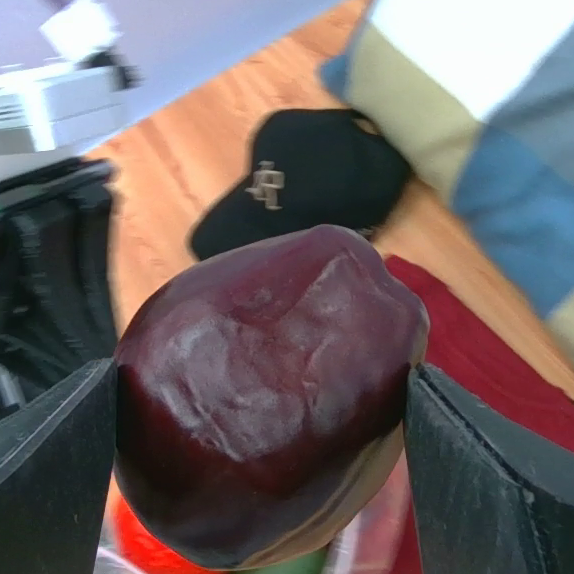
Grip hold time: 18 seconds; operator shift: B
I'm about to grab the item at x=271, y=394. How wide is it?
3.1 inches

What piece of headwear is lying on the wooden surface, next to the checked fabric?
Cap

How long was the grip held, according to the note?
18 seconds

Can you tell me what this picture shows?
A gripper holds a shiny, dark maroon rounded object above a wooden surface with a black cap, a red cloth and a checked fabric item on it.

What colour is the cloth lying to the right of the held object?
Dark red

